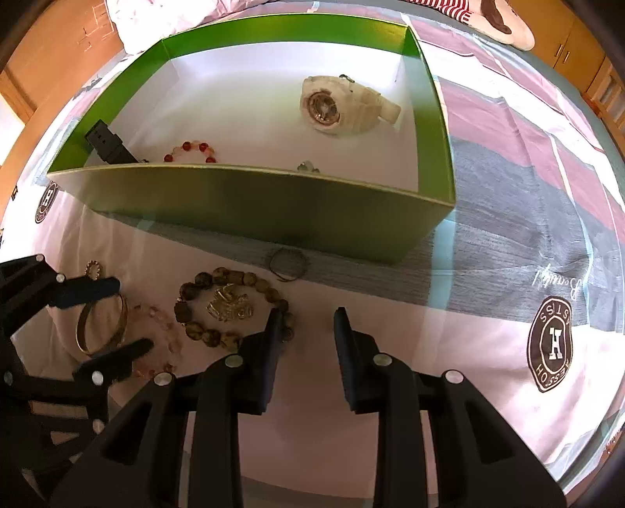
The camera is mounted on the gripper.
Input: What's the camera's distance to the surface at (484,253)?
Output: 0.133 m.
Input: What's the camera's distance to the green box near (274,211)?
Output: 0.101 m.
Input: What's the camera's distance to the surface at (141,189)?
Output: 0.101 m.
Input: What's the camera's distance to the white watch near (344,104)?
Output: 0.136 m.
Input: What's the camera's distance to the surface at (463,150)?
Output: 0.161 m.
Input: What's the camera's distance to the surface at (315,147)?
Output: 0.163 m.
